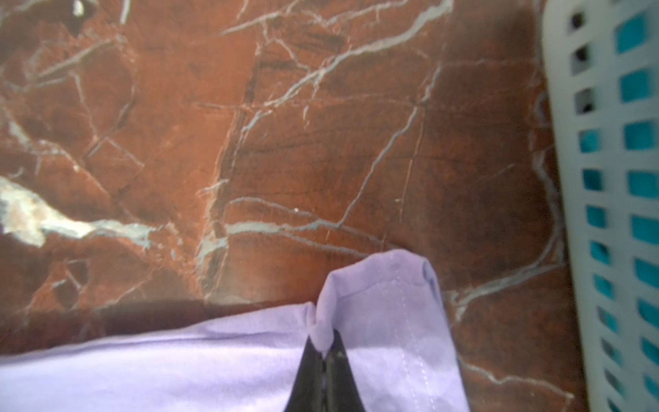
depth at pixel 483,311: 0.096 m
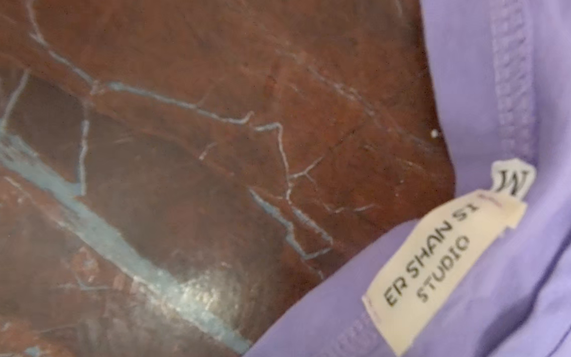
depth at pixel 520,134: 0.074 m
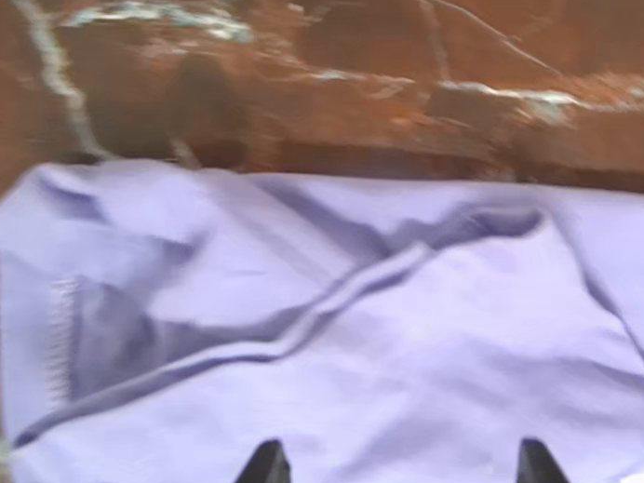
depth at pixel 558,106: 0.187 m
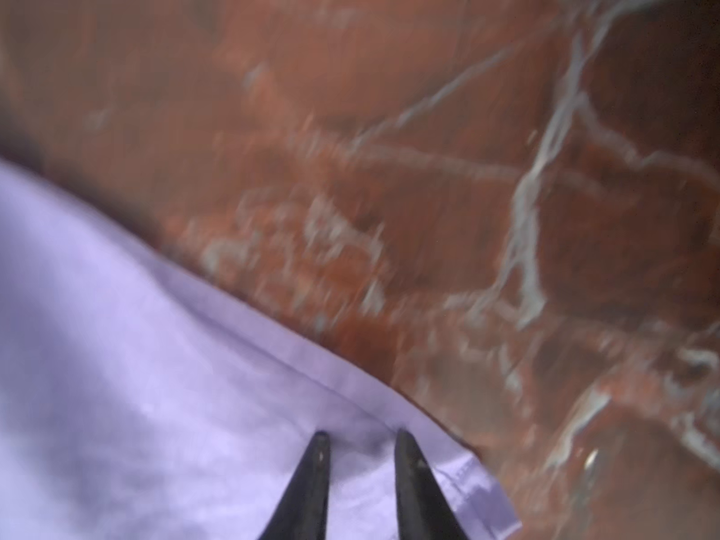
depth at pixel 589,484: 0.107 m
